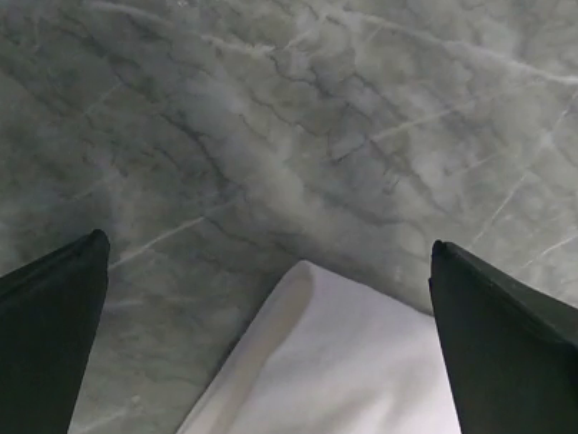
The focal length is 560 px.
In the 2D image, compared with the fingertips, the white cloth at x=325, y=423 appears lower.
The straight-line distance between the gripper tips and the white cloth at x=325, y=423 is 8.3 centimetres.
